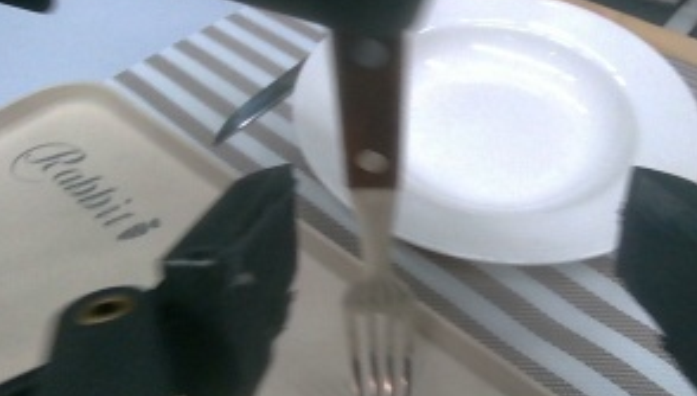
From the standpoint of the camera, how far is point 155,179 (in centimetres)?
28.6

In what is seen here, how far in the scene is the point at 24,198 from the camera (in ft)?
0.937

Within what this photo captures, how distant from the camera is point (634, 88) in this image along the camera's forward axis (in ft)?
0.882

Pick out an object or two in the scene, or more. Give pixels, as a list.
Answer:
- fork (371,247)

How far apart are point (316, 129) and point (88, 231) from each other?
4.79 inches

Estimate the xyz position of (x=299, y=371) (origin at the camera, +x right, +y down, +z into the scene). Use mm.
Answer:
(-19, 70, 215)

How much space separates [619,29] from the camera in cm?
29.3

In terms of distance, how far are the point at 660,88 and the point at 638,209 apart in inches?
8.83

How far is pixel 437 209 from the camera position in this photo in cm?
23.1

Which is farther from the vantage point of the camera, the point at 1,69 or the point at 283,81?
the point at 1,69

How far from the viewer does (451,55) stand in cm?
32.1

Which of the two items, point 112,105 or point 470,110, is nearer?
point 470,110

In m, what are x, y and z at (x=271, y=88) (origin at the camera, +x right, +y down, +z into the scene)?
(-0.047, -0.069, 0.330)

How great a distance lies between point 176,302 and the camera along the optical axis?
71 millimetres

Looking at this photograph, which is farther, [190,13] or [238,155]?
[190,13]

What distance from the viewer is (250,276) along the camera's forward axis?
7.6 cm

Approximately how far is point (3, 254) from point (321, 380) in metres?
0.167
